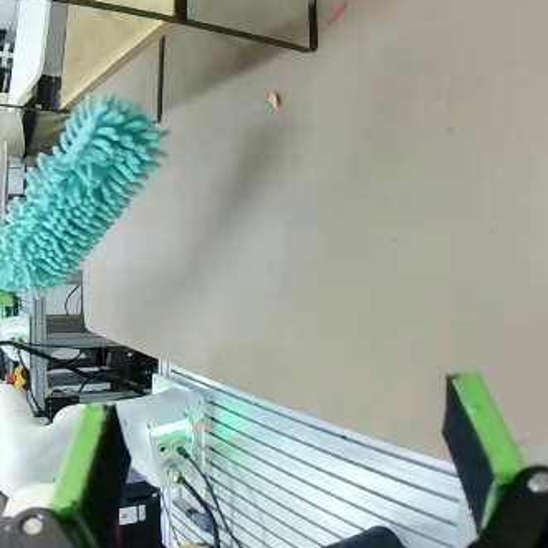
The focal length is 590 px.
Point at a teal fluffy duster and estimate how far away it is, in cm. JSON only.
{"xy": [83, 186], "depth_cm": 59.3}
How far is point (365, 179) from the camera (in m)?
0.536
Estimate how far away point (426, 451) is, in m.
0.456
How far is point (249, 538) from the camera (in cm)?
93.0
